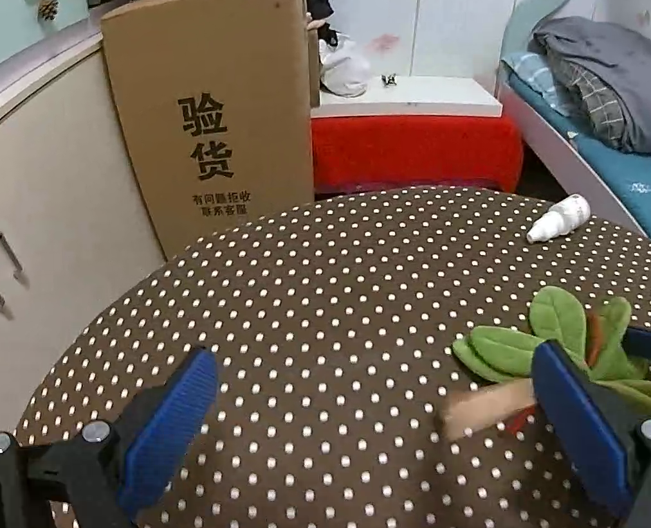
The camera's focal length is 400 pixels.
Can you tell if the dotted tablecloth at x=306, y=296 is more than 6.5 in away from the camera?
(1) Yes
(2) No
1
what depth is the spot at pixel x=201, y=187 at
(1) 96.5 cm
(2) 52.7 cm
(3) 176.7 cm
1
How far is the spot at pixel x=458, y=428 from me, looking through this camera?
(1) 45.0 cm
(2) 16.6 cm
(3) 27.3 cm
2
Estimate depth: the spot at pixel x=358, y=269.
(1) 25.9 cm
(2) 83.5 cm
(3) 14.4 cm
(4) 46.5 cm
1
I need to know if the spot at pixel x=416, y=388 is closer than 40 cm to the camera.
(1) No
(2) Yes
2
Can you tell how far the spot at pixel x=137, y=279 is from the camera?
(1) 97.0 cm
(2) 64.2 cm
1
